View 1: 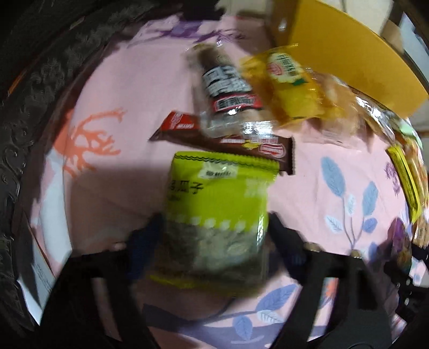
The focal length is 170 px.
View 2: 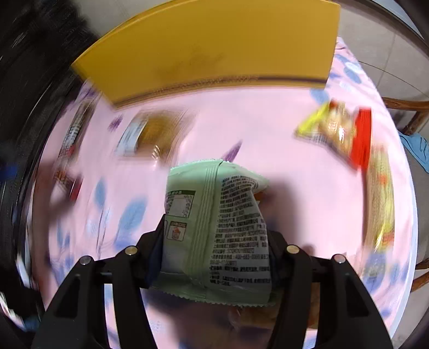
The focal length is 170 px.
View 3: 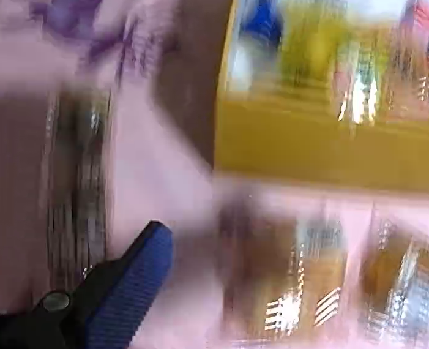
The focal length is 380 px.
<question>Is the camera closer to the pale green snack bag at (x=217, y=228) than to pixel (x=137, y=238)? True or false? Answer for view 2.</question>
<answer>True.</answer>
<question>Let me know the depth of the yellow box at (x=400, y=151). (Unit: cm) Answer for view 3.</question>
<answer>17.5cm.</answer>
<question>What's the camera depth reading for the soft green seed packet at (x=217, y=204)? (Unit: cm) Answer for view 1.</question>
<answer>I'd say 10.4cm.</answer>
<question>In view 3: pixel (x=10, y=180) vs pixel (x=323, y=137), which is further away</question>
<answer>It would be pixel (x=10, y=180).</answer>
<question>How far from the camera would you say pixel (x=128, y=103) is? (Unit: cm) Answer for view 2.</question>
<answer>That's 22.3cm.</answer>
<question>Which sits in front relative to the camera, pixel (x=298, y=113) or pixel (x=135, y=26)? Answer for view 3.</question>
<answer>I'd say pixel (x=298, y=113).</answer>
